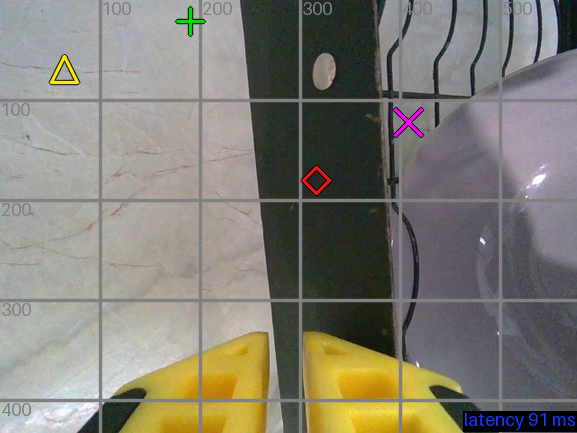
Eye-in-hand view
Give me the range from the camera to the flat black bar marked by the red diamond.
0.096 m.
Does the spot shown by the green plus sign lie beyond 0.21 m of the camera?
No.
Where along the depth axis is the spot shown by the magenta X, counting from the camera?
0.195 m.
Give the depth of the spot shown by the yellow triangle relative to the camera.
0.102 m.
